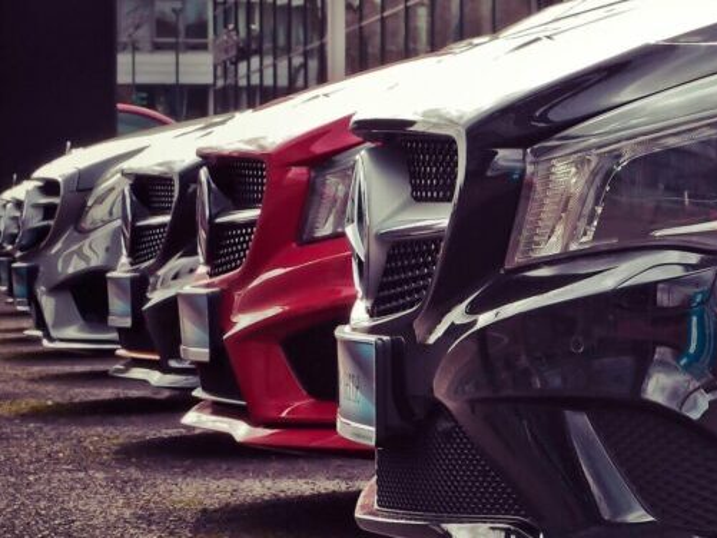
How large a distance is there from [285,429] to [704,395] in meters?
2.44

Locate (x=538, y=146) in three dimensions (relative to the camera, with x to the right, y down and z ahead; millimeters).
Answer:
(280, -190, 3133)

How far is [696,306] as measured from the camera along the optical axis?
2.78 metres

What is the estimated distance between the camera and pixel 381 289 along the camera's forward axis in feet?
12.1

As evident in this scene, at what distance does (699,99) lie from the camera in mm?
2958

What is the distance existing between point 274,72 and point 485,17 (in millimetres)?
18148

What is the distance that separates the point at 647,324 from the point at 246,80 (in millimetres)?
46132

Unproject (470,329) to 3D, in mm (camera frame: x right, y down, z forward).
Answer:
(173, 94, 3130)

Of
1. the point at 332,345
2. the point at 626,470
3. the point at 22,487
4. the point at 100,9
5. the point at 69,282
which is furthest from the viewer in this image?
the point at 100,9

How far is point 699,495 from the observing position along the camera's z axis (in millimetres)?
2841

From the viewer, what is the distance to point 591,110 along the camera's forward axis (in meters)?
3.10

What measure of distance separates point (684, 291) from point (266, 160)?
8.41ft

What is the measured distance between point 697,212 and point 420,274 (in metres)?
0.83

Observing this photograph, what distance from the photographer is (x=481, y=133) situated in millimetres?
3233

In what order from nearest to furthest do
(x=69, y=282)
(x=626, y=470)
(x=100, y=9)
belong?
(x=626, y=470), (x=69, y=282), (x=100, y=9)

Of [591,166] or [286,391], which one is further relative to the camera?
[286,391]

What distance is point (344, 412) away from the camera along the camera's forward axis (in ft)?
12.7

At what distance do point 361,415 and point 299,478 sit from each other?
237cm

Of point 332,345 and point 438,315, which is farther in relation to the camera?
point 332,345

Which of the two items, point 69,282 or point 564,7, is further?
point 69,282

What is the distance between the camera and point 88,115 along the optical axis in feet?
58.4

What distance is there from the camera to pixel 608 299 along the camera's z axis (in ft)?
9.39

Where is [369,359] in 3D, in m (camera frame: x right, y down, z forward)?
(0.02, 0.16, 3.53)
